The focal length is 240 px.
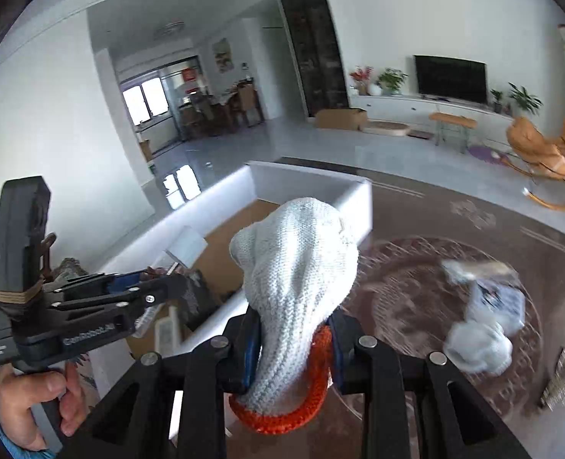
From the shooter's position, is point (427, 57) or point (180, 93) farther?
point (180, 93)

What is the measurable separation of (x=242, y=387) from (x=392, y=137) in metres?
2.824

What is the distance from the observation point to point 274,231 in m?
0.118

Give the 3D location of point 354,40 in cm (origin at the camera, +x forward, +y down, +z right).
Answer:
(231.1, -258.5, 94.0)

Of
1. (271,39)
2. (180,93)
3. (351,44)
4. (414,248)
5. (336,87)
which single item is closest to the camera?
(414,248)

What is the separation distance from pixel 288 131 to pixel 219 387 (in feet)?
11.820

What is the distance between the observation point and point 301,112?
4.416 meters

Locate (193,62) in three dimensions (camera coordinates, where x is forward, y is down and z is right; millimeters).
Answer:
(4695, -4394, -2375)

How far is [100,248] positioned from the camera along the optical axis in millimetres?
1713

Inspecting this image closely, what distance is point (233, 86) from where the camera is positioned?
13.760 feet

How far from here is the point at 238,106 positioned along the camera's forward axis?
4025 mm

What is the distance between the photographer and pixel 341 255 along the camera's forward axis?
11.0cm

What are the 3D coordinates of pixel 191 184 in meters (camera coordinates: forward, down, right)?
(2.388, -0.488, -0.986)

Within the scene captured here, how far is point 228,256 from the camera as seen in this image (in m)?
0.395

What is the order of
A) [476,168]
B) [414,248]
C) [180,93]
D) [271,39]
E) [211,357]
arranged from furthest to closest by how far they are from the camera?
[180,93] → [271,39] → [476,168] → [414,248] → [211,357]

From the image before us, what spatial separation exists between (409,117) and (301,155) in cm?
147.6

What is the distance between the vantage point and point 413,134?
2.260 metres

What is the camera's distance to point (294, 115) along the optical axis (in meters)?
4.265

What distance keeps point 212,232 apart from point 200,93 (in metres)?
6.267

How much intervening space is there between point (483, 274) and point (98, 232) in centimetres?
244.8

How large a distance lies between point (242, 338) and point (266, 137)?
3563 millimetres

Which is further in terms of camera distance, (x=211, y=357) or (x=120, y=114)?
(x=120, y=114)

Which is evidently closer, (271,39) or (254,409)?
(254,409)
